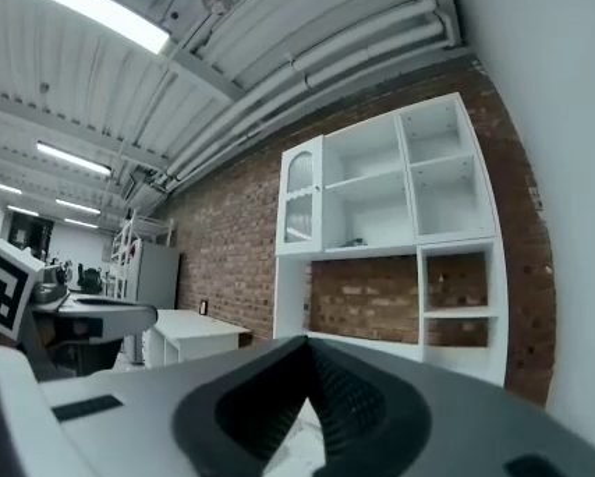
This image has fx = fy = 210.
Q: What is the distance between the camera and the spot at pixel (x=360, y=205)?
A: Around 1149 mm
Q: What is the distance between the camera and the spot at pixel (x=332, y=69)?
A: Around 1202 mm
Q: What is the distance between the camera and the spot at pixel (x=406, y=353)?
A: Around 817 mm
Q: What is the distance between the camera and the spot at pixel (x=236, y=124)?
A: Around 1831 mm
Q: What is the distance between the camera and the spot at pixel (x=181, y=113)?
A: Around 2039 mm
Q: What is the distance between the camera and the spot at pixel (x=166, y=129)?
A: Around 2259 mm
